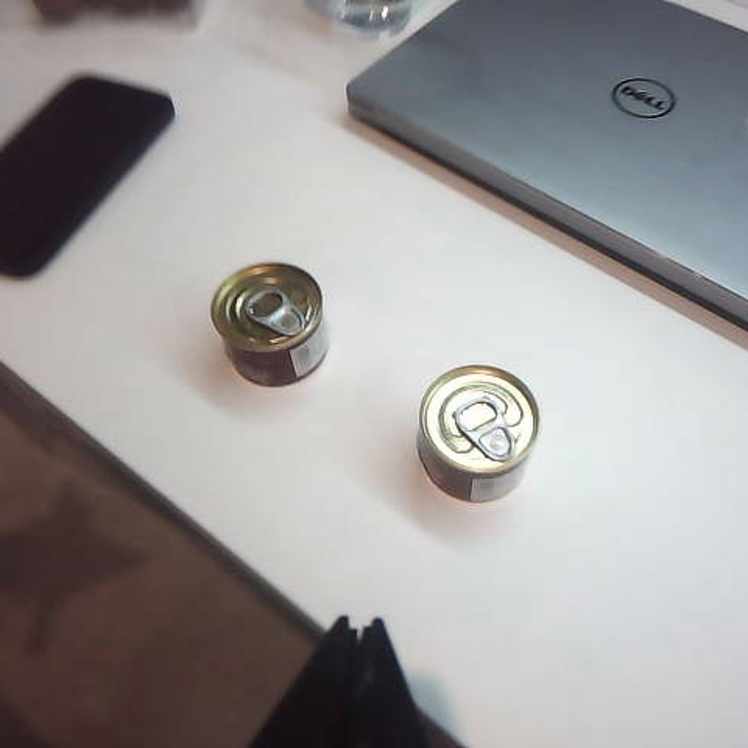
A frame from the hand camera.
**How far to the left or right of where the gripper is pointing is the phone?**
Relative to the jaws, the side-to-side position of the phone is 9 in to the left.

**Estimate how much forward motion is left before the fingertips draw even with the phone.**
Along the gripper's pointing direction, the phone lies ahead of the fingertips by 13 in.

